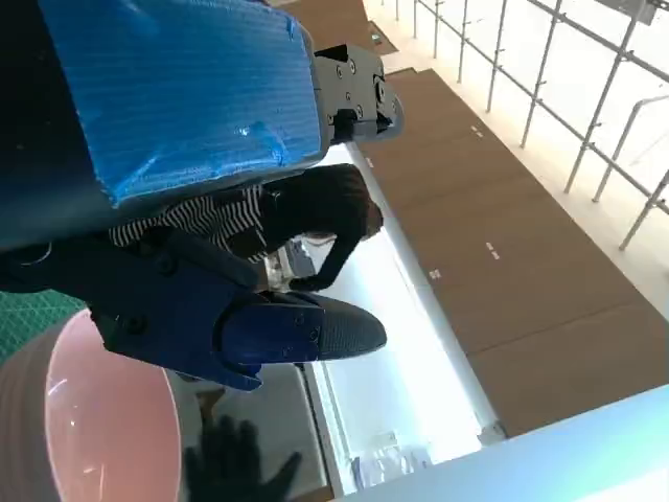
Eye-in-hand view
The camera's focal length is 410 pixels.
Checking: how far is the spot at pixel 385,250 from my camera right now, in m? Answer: 2.675 m.
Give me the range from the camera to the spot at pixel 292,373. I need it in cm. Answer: 164.7 cm.
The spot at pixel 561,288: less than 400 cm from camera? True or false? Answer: True.
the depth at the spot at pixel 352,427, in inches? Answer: 82.6 in.
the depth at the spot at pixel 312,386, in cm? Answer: 174.1 cm.
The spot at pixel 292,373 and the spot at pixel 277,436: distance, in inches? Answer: 9.5 in.
